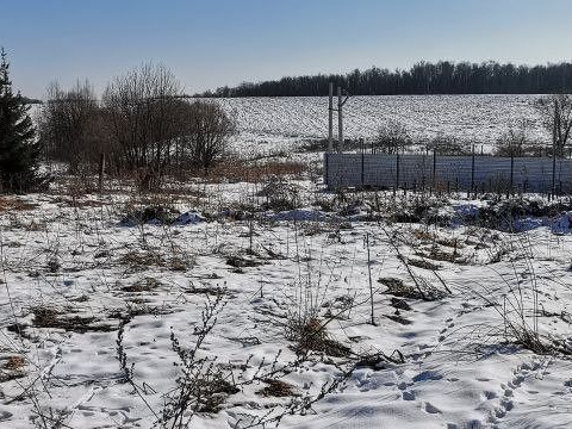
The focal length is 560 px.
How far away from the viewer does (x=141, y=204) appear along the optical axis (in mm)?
13982

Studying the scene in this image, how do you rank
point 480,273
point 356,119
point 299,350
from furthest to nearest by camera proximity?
1. point 356,119
2. point 480,273
3. point 299,350

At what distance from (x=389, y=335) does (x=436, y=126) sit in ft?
197

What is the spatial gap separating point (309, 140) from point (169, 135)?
31.6 metres

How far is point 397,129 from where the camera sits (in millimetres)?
51481

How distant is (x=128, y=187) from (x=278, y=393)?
15.9 metres

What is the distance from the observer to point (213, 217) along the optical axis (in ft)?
42.0

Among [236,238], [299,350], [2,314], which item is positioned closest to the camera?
[299,350]

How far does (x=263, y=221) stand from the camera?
12.4 meters

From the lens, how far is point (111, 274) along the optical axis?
746 centimetres

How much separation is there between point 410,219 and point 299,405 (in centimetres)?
941

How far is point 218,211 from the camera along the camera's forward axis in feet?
45.0

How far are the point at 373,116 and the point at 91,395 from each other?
7054 cm

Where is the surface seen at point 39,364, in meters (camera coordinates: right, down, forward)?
(-1.91, 1.17, 4.55)

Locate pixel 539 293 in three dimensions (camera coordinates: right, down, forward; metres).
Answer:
(2.99, 0.93, 6.29)

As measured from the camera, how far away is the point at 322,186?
79.8 feet

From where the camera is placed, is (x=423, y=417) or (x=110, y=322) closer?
(x=423, y=417)

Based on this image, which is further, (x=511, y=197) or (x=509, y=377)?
(x=511, y=197)

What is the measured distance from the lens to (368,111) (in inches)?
2989

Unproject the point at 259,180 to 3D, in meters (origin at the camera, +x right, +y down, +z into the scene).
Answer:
(-1.07, -1.44, 23.79)

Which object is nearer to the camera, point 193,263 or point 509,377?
point 509,377

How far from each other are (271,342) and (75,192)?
1245 cm

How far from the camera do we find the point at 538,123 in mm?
56377
